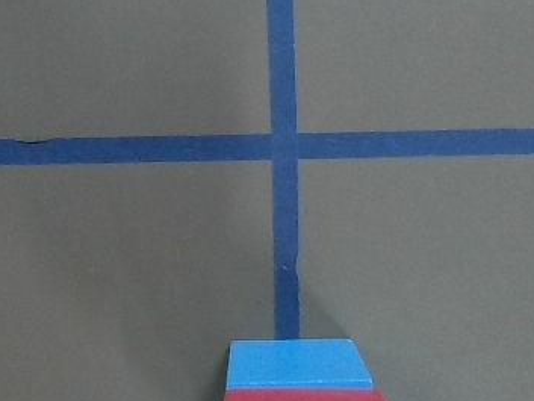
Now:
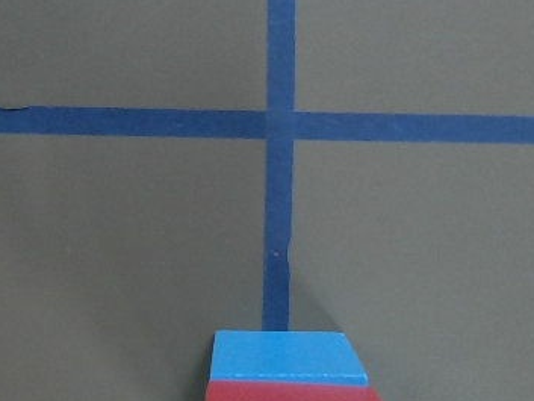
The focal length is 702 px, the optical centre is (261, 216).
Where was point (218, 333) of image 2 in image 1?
[233, 343]
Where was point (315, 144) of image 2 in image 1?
[318, 163]
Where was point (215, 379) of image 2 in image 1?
[231, 386]
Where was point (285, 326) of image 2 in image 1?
[296, 334]
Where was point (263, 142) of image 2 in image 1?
[269, 163]
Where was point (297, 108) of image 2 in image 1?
[299, 129]
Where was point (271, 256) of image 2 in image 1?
[281, 269]
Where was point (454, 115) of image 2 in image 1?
[448, 130]
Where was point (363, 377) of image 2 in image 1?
[369, 381]
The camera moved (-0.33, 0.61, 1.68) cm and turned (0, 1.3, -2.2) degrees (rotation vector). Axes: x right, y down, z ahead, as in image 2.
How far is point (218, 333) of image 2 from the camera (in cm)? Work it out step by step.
Match in image 1: (233, 343)
Lens distortion: small
With the camera's turn undone = (233, 343) rotated by (0, -1.3, 2.2) degrees = (212, 342)
Shift in y = 342 - 333 = 9 px, too small to triangulate
Depth ≈ 26.1 cm
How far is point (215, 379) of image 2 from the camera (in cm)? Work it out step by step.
Match in image 1: (231, 386)
Lens distortion: small
With the camera's turn undone = (231, 386) rotated by (0, -1.3, 2.2) degrees = (209, 385)
Shift in x = 209 - 215 = -6 px, too small to triangulate
Depth ≈ 21.6 cm
